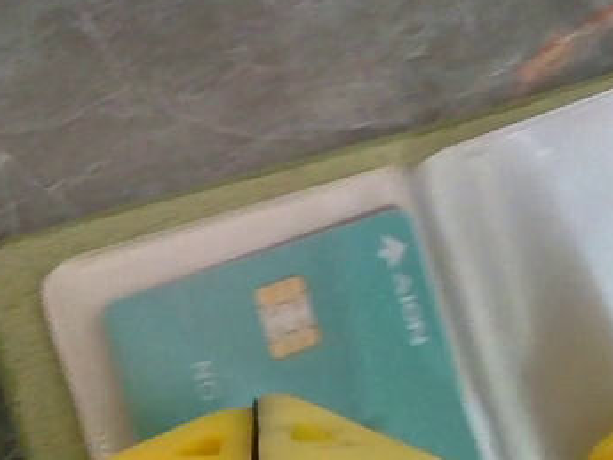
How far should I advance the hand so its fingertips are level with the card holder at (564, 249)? 4.7 centimetres forward.
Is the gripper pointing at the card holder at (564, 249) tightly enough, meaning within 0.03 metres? no
